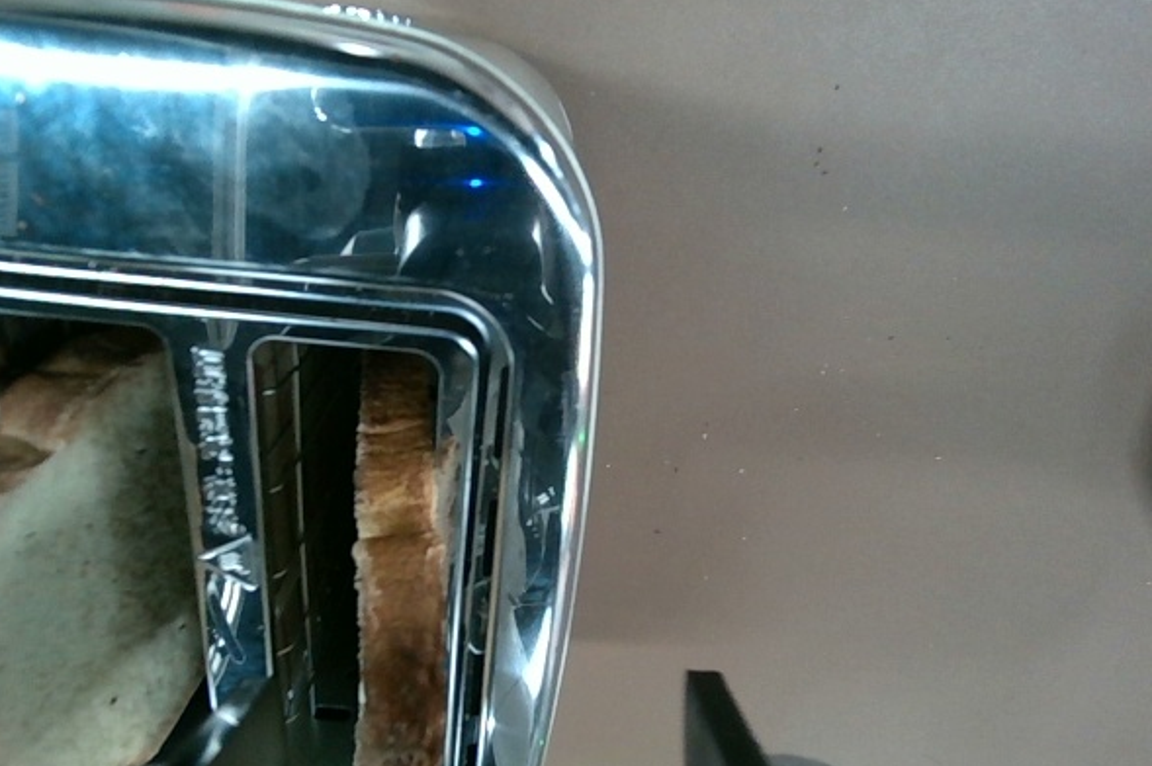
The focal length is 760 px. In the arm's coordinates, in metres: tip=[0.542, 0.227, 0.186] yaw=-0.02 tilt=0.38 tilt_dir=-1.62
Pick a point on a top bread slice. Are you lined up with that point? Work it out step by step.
Top bread slice: at (49, 618)
Going straight down, the gripper lands at: (487, 658)
Gap right in the picture ≈ -0.082 m
Gap up in the picture ≈ 0.029 m
Picture right, in the arm's axes = (cos(yaw), sin(yaw)) = (cos(-0.02), sin(-0.02)) = (1.000, -0.020)
Picture up, in the arm's axes = (-sin(yaw), cos(yaw)) = (0.020, 1.000)
Move = gap right · picture right + gap up · picture up = -0.082 · (1.000, -0.020) + 0.029 · (0.020, 1.000) = (-0.081, 0.031) m
Target = tip + move = (0.542, 0.227) + (-0.081, 0.031) = (0.461, 0.258) m
Length of the move = √((-0.081)² + 0.031²) = 0.087 m
Lined up (within 0.02 m)? 0.087 ≥ 0.02, so no
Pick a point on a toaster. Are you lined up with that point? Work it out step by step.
Toaster: at (276, 186)
Going straight down, the gripper lands at: (487, 658)
Gap right in the picture ≈ -0.030 m
Gap up in the picture ≈ 0.107 m
Picture right, in the arm's axes = (cos(yaw), sin(yaw)) = (cos(-0.02), sin(-0.02)) = (1.000, -0.020)
Picture up, in the arm's axes = (-sin(yaw), cos(yaw)) = (0.020, 1.000)
Move = gap right · picture right + gap up · picture up = -0.030 · (1.000, -0.020) + 0.107 · (0.020, 1.000) = (-0.028, 0.108) m
Target = tip + move = (0.542, 0.227) + (-0.028, 0.108) = (0.514, 0.335) m
Length of the move = √((-0.028)² + 0.108²) = 0.112 m
Lined up (within 0.02 m)? 0.112 ≥ 0.02, so no
